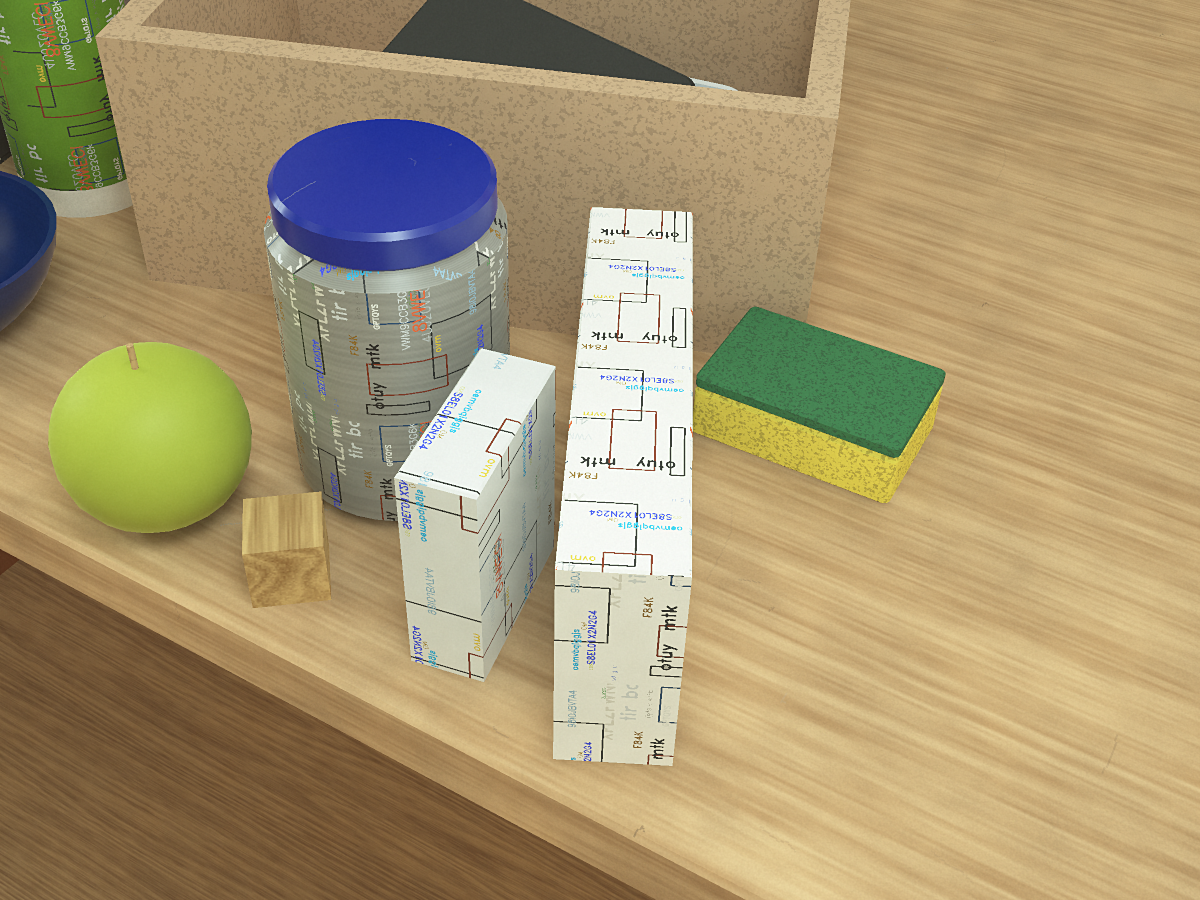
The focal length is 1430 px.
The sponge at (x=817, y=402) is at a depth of fifty-six centimetres.
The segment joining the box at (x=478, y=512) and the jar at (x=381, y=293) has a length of eight centimetres.
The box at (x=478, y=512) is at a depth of forty-four centimetres.
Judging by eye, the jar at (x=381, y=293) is forty-seven centimetres from the camera.
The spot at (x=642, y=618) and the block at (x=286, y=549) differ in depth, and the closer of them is the spot at (x=642, y=618).
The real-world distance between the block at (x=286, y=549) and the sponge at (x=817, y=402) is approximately twenty-one centimetres.
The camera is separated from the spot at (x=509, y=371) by forty-eight centimetres.
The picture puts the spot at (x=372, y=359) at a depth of forty-nine centimetres.
